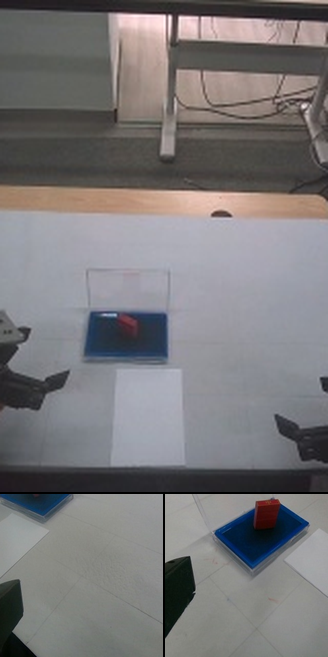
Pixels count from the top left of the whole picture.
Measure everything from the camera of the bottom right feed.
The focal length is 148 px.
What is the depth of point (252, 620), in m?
0.18
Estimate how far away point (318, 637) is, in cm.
17.4
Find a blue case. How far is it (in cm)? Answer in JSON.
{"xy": [262, 539], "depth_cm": 22.2}
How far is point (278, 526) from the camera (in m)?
0.24
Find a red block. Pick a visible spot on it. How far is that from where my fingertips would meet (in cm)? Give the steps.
Where the fingertips would meet: pixel (263, 569), depth ≈ 10.8 cm
Red block: pixel (267, 514), depth ≈ 21.0 cm
Ahead = object depth - fingertip depth = 21.0 - 10.8 = 10.2 cm
Right of the fingertips ≈ 1.0 cm
Down from the fingertips ≈ -8.2 cm
Distance = √(ahead² + right² + down²) = √(10.2² + 1.0² + (-8.2)²) = 13.1 cm
